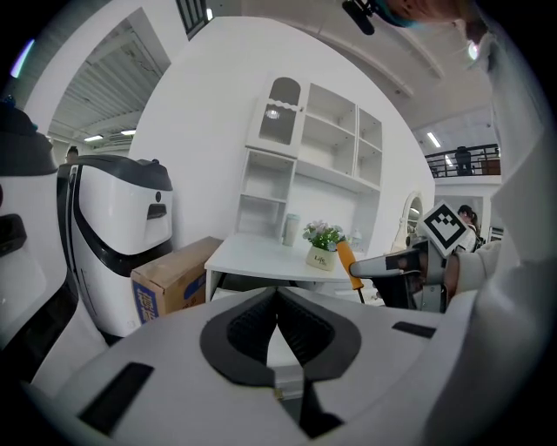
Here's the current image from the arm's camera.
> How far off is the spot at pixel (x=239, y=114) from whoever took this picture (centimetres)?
80.4 centimetres
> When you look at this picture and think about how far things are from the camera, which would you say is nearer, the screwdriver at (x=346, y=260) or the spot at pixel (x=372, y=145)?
the screwdriver at (x=346, y=260)
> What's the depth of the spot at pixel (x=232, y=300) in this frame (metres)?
0.080 metres
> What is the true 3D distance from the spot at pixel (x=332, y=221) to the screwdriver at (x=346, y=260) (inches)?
35.3 inches
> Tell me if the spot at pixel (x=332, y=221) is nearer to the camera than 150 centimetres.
yes
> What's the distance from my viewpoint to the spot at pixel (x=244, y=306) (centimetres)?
7.4 centimetres
